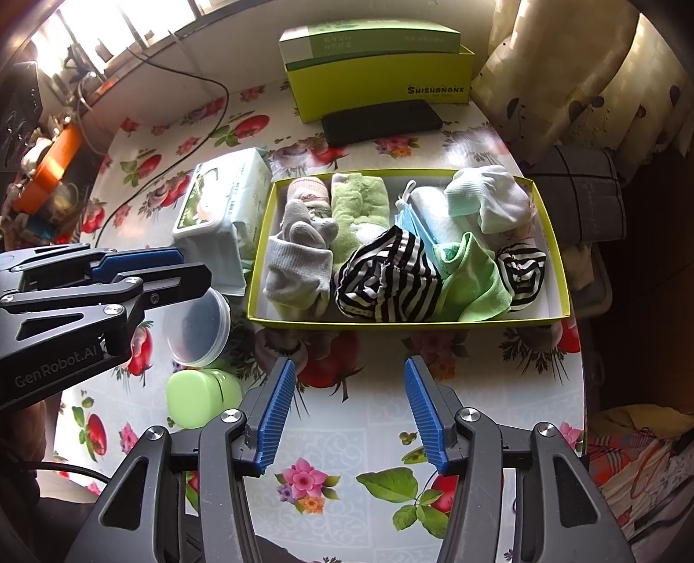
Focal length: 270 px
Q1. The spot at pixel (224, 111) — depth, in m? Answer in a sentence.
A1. The spot at pixel (224, 111) is at a depth of 0.420 m.

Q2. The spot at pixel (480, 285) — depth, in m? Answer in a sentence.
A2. The spot at pixel (480, 285) is at a depth of 0.200 m.

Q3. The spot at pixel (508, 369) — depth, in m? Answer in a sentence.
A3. The spot at pixel (508, 369) is at a depth of 0.201 m.

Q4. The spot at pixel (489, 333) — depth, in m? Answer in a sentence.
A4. The spot at pixel (489, 333) is at a depth of 0.216 m.

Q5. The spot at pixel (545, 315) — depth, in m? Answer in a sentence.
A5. The spot at pixel (545, 315) is at a depth of 0.208 m.

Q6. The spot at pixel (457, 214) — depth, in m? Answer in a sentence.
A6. The spot at pixel (457, 214) is at a depth of 0.216 m.

